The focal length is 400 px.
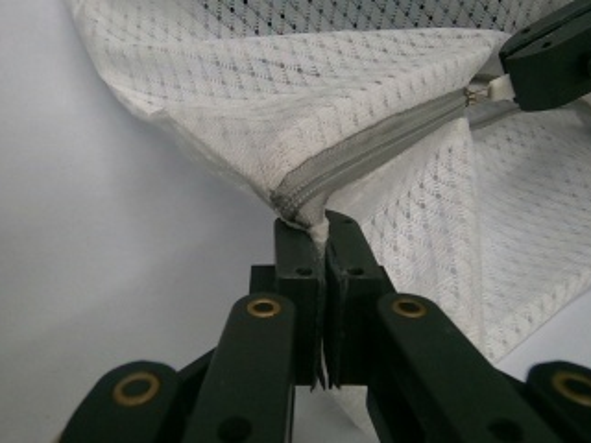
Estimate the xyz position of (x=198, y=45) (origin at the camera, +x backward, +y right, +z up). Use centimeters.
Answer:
(-16.1, -4.0, 7.2)

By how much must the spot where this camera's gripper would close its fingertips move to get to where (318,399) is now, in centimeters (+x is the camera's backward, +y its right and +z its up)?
(-0.7, 0.4, -4.6)

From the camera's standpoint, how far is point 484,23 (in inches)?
8.09

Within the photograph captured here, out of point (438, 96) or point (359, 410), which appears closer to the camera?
point (359, 410)

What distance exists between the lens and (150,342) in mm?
119

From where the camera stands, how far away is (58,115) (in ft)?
0.53

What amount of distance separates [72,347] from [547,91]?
16.9 cm

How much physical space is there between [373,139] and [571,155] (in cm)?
14.4

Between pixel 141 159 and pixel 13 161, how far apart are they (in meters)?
0.05

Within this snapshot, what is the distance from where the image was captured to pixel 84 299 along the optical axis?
0.399ft

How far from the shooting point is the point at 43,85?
16.7 cm

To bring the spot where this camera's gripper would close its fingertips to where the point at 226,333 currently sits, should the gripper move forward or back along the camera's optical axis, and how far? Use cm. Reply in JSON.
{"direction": "back", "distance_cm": 5.0}

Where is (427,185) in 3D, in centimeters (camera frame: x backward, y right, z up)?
(-14.3, 4.6, 1.3)

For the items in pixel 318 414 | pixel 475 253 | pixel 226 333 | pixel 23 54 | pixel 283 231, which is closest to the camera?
pixel 226 333

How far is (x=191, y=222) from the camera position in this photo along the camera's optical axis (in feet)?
0.48

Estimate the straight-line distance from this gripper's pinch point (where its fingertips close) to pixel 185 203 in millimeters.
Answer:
59

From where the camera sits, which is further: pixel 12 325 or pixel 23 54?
pixel 23 54

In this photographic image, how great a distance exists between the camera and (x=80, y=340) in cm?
11.5

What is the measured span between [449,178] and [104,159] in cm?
13.0

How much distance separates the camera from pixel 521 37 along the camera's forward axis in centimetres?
14.0

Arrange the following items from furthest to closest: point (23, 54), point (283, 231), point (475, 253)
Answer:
1. point (23, 54)
2. point (475, 253)
3. point (283, 231)

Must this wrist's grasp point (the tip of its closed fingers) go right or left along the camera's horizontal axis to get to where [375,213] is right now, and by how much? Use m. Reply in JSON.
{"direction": "right", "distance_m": 0.024}

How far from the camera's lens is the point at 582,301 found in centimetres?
16.5

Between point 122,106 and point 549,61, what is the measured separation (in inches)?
6.34

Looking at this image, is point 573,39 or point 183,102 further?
point 183,102

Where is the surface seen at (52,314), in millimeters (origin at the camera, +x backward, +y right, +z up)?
(-117, -74, -28)
